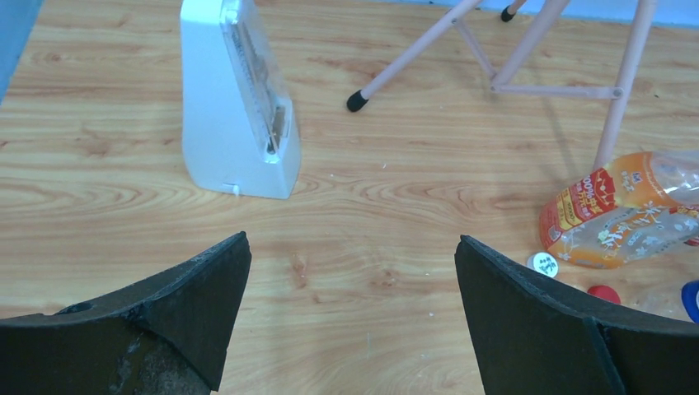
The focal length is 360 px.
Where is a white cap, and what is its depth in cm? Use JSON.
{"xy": [545, 262], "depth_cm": 38.7}
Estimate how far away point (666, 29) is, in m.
0.628
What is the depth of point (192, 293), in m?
0.095
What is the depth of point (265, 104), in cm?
29.6
